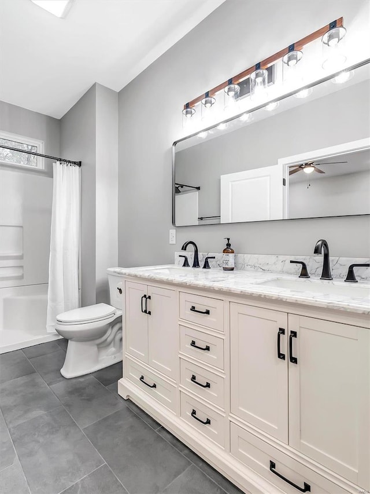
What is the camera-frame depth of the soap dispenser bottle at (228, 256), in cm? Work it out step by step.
Edge pixels: (228, 237), (228, 270)
Physical size parallel to the image plane ≈ 21.3 cm
Apparent size = 270 - 237 = 33 px
Focal length ≈ 260 px
Distance from the camera = focal length * physical size / apparent size = 260 * 21.3 / 33 = 167.8 cm
